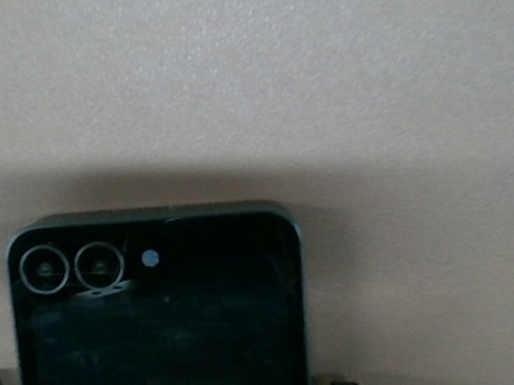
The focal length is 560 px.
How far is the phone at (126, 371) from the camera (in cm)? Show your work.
Real span ≈ 6.8 cm
Edges: (21, 379), (307, 359)
Span in the image = sqrt((307 - 21)^2 + (379 - 359)^2) = 287 px
Depth = focal length * real span / span in the image = 560 * 6.8 / 287 = 13.3 cm
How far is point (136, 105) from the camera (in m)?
0.137
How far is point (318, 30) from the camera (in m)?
0.133
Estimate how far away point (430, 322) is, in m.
0.141
